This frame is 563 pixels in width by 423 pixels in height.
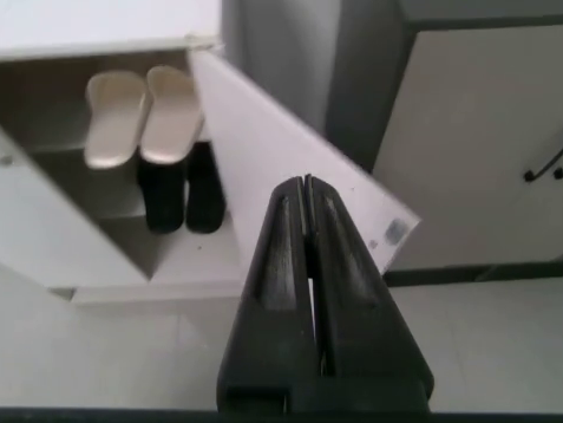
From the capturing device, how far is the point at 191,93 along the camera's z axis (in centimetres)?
59.8

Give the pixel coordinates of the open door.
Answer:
[302,153]

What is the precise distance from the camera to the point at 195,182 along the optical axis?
769mm

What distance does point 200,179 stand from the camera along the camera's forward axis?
766 mm

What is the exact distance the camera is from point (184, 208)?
797mm
